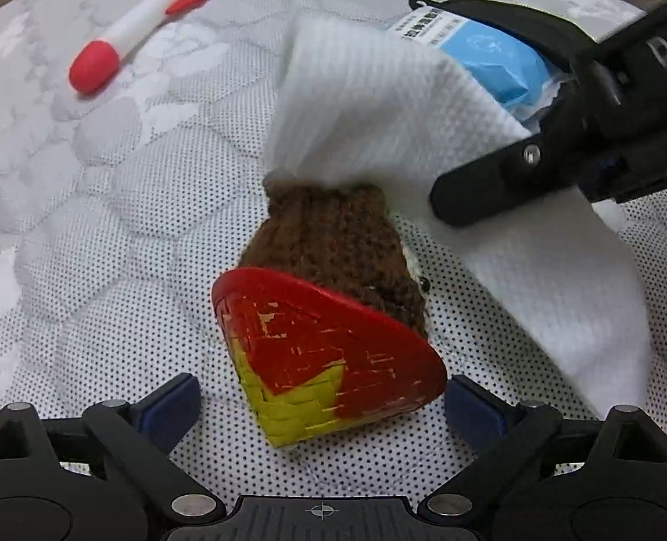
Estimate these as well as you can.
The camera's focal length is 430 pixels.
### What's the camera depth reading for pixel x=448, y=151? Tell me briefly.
136 millimetres.

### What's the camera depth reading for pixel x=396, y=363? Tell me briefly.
104 millimetres.

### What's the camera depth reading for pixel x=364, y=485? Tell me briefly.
137 millimetres.

